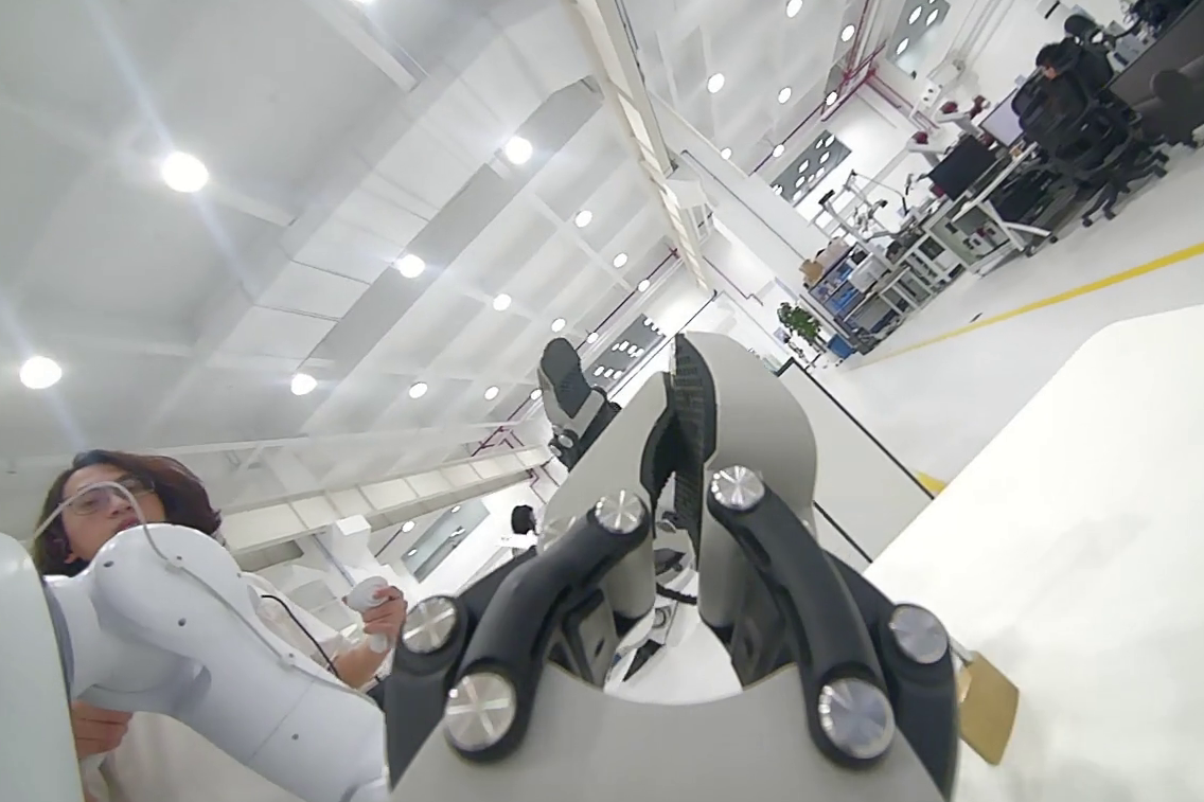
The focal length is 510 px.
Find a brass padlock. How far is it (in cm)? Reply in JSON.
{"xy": [990, 705], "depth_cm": 26.1}
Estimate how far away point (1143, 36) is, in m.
2.934
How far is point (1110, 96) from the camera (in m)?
3.253
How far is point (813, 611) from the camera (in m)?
0.068
